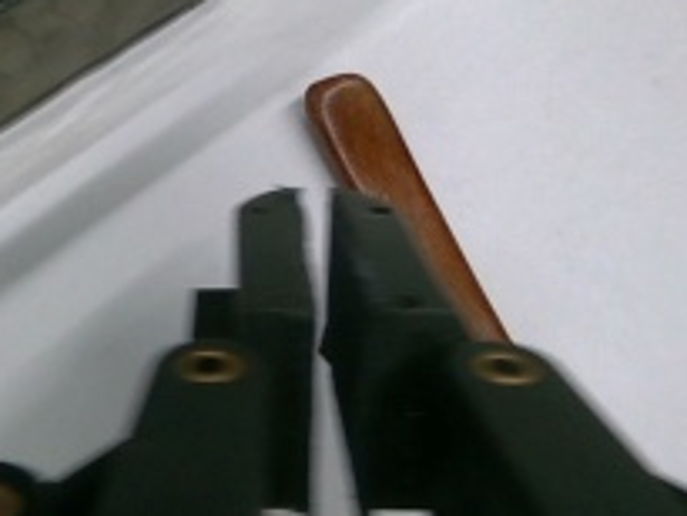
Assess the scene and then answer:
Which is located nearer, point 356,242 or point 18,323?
point 356,242

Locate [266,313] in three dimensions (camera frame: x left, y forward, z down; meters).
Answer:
(0.008, 0.076, 0.006)

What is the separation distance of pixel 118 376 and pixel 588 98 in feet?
0.40

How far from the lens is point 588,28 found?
7.19 inches

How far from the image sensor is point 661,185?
0.543 ft

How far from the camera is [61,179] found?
143 millimetres

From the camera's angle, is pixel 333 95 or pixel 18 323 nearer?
pixel 18 323

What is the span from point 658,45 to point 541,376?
14.0 centimetres

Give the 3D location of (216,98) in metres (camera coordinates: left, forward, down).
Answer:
(0.028, 0.157, -0.035)

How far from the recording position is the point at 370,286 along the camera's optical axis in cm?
8.1

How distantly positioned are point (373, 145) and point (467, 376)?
8.8 centimetres

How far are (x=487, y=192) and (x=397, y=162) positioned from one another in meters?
0.02

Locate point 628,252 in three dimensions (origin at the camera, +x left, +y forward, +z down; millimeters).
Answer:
(-57, 157, -1)

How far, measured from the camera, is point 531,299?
149 millimetres

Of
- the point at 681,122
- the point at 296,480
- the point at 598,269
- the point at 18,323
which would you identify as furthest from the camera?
the point at 681,122

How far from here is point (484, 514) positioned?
2.55 inches

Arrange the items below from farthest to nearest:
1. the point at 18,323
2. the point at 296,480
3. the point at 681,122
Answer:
1. the point at 681,122
2. the point at 18,323
3. the point at 296,480

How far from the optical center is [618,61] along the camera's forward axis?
0.18 metres

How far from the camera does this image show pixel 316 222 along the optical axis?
14.3cm

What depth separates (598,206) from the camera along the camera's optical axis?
161mm

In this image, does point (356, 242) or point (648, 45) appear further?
point (648, 45)

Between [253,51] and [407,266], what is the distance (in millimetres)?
97

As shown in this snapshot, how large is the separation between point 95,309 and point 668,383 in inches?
4.25
